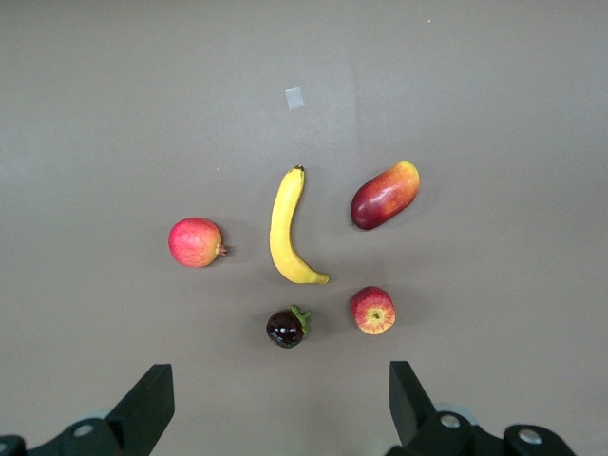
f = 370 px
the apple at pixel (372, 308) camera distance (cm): 54
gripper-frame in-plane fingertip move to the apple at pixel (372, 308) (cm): 11 to the right and 8 down
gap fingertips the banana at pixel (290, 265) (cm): 41
